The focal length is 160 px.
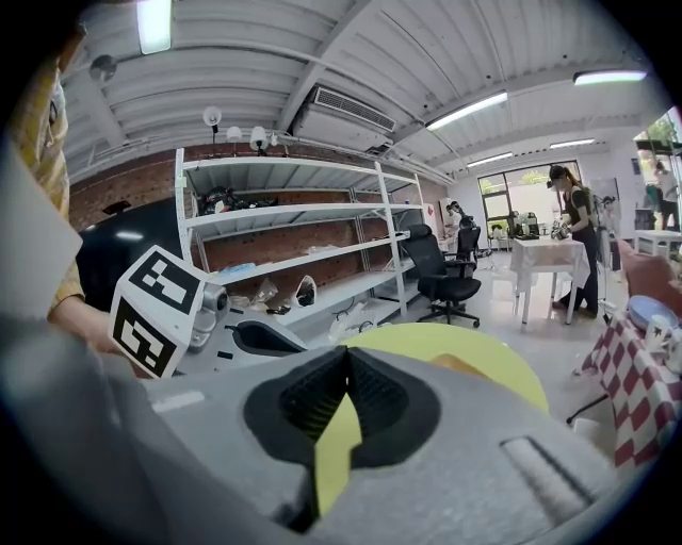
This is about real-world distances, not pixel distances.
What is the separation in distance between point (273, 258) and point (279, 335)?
1.750 meters

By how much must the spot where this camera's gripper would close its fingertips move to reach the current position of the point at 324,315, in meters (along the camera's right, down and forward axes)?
(-0.253, 0.593, 2.018)

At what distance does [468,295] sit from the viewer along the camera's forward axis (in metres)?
1.294

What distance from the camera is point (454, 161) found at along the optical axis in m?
3.498

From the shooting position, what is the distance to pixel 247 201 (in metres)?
1.037

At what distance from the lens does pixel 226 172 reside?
1.049 meters

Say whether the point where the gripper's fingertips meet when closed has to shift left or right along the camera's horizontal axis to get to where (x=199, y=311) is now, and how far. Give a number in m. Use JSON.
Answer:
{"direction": "left", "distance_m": 0.124}

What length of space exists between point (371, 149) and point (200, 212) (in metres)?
2.812

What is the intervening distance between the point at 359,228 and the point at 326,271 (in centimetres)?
82.6

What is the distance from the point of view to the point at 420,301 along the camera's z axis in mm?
2332

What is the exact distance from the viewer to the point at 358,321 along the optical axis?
1.539 metres

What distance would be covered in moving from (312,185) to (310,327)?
69.28 inches

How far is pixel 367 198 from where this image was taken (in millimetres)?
2577

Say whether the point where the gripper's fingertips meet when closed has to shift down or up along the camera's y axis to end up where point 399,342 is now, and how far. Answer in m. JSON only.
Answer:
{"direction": "down", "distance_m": 0.198}

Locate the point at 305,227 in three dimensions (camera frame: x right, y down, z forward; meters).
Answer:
(-0.484, -0.512, 1.976)

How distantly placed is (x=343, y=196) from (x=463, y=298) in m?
2.011

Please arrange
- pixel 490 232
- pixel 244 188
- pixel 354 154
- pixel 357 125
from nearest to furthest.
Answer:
pixel 244 188 → pixel 357 125 → pixel 354 154 → pixel 490 232

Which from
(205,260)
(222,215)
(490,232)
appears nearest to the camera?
(222,215)

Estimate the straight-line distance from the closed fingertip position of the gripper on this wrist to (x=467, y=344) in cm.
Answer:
50.3

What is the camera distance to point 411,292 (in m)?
2.376

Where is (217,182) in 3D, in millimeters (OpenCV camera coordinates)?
(-1128, -766, 1139)

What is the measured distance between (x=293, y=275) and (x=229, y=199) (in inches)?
44.13

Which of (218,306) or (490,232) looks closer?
(218,306)

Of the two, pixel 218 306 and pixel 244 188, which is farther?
pixel 244 188

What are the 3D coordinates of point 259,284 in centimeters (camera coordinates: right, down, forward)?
(-92.0, 18.6, 164.8)

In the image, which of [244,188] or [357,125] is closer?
[244,188]

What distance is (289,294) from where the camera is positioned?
189.0 cm
